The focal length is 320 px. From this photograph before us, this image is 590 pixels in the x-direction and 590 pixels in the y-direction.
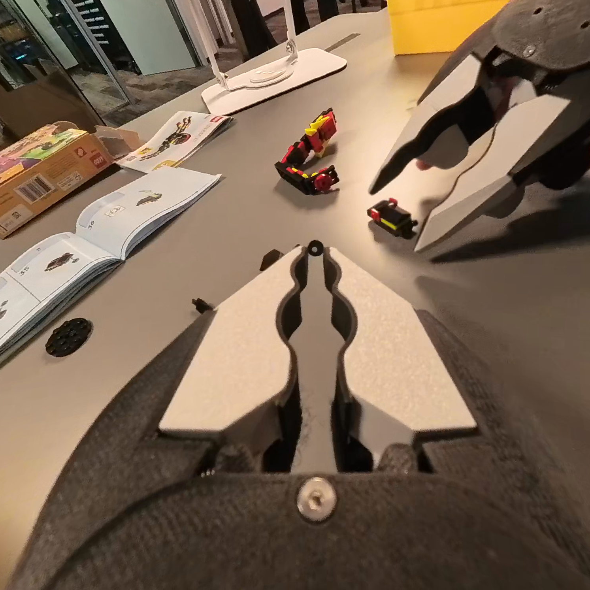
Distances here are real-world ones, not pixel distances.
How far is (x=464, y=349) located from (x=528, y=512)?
0.122 feet

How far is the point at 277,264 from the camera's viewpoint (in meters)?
0.119

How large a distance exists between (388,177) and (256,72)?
0.480m

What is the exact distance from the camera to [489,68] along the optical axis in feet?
0.592

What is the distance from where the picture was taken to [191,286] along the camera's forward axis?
0.841 feet

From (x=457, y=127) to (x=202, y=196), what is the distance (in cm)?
24.7

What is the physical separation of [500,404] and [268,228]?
0.767ft

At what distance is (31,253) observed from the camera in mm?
327

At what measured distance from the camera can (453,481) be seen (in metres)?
0.055

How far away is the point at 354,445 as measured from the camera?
0.152m

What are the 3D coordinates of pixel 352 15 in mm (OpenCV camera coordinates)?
(127, -610, 657)

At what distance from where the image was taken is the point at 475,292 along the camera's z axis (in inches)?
7.14

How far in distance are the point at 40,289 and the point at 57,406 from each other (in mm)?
118

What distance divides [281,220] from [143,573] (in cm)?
25.2

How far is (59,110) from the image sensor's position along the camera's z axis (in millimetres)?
2247

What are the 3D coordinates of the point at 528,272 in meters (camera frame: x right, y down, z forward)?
(0.141, -0.014, 0.179)

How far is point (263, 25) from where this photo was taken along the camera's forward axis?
2.496m

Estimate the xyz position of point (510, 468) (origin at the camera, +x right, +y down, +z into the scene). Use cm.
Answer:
(4.0, 3.1, 5.6)
